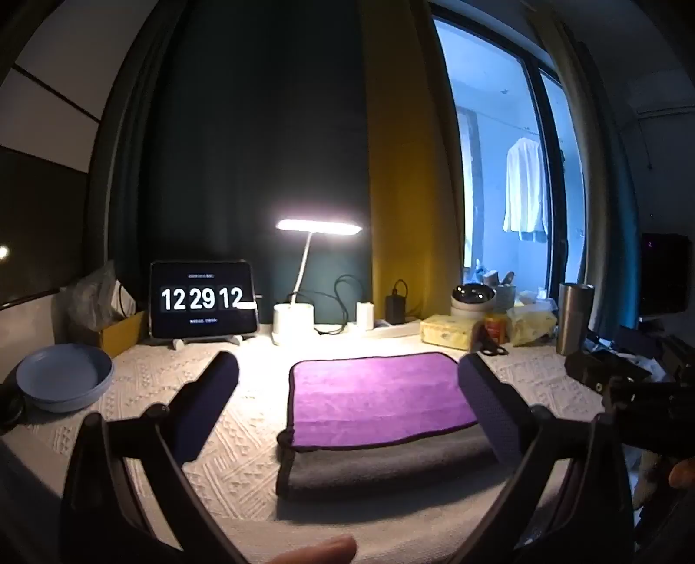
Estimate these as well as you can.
Find the distance between the spot at pixel (x=170, y=280) and the camera.
A) 24.3 cm
B) 49.6 cm
=> B) 49.6 cm
How far into the scene is the spot at pixel (x=220, y=445), counting from the camera?
A) 10.1 cm
B) 22.5 cm
C) 33.5 cm
D) 15.1 cm
=> B) 22.5 cm
Depth estimate for the spot at pixel (x=494, y=175), please.
A) 871.9 cm
B) 212.0 cm
C) 429.9 cm
=> B) 212.0 cm
